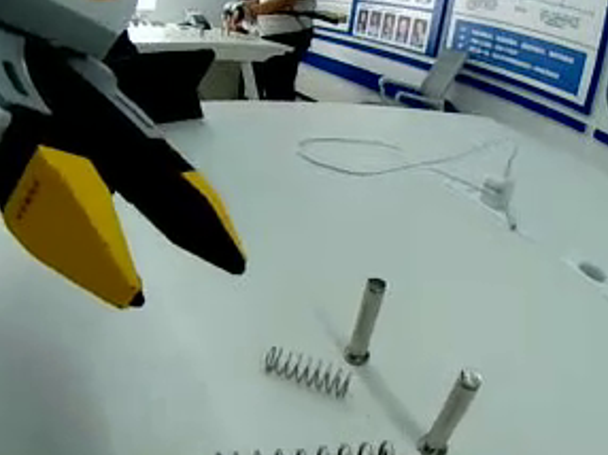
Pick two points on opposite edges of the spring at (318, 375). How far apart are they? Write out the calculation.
Physical size ~ 5.0 cm
Edge pixels: (267, 356), (347, 386)
Size in the image = sqrt((347 - 267)**2 + (386 - 356)**2) = 85 px
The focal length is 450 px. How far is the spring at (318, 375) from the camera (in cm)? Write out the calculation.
Distance from the camera = focal length * physical size / size in the image = 450 * 5.0 / 85 = 26.5 cm
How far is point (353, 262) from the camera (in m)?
0.384
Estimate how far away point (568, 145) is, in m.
2.059
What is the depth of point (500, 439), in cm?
23.5
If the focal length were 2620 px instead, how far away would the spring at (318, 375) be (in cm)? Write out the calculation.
Distance from the camera = focal length * physical size / size in the image = 2620 * 5.0 / 85 = 154.1 cm
